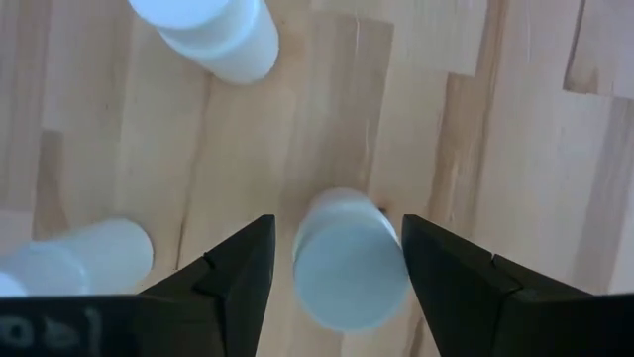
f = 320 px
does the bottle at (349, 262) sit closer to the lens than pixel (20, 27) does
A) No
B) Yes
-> B
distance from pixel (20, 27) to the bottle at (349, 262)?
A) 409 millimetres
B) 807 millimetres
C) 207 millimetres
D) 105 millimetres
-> C
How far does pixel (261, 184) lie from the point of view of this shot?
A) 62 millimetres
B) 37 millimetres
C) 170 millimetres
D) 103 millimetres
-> C
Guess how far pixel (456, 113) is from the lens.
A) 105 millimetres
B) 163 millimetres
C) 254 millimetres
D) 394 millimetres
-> B
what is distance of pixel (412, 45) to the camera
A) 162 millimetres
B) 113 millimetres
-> A
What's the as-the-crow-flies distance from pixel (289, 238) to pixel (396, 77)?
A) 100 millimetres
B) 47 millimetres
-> A
